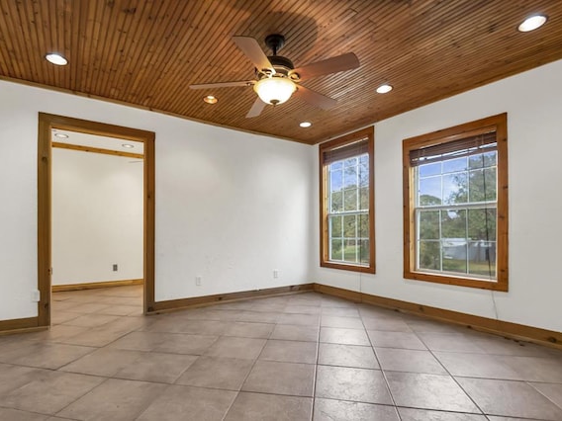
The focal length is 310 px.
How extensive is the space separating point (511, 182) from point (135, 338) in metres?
4.32

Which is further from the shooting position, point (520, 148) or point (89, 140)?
point (89, 140)

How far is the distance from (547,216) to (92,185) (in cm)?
693

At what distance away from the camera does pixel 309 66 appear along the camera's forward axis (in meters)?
2.35

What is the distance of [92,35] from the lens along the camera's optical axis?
2551mm

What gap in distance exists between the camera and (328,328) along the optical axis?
11.8ft

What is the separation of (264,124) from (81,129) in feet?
8.28

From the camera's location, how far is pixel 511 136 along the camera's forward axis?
11.2 feet

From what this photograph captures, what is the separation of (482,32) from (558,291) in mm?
2505

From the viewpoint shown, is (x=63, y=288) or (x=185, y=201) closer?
(x=185, y=201)

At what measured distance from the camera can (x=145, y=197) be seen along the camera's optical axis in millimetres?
4141

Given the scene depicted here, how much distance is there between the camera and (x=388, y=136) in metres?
4.61

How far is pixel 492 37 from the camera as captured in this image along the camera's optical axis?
2.72 m

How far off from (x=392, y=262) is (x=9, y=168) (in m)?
4.91

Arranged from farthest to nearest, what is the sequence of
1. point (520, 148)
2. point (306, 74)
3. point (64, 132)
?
point (64, 132), point (520, 148), point (306, 74)

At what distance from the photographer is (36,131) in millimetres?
3412

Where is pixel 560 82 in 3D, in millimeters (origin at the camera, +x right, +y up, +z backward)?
(2697, 1239, -3105)

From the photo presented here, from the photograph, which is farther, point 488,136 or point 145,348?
point 488,136

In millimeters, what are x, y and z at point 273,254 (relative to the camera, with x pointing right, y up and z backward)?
(-136, -765, -5343)

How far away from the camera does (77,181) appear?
5.77 m

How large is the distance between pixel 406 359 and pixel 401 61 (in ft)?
9.18

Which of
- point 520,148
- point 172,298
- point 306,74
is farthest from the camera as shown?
point 172,298

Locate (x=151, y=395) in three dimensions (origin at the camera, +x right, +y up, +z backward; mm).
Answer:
(-888, -1274, -2074)
